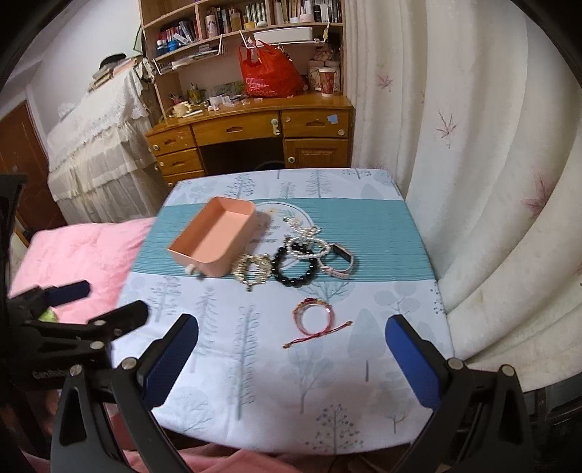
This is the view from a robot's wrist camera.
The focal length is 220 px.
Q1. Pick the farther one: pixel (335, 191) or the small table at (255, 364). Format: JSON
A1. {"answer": "pixel (335, 191)"}

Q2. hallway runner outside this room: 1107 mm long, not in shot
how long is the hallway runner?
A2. The hallway runner is 1107 mm long.

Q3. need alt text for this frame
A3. A robot gripper faces a table with beaded jewelry and an open bin, with a wooden desk and shelves behind.

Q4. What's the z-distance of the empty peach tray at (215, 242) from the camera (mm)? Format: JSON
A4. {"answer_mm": 460}

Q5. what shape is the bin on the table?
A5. It's a rectangular open-topped box with rounded corners.

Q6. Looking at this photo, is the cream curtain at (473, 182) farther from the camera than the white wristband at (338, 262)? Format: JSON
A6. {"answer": false}

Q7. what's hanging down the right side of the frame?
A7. a pale curtain

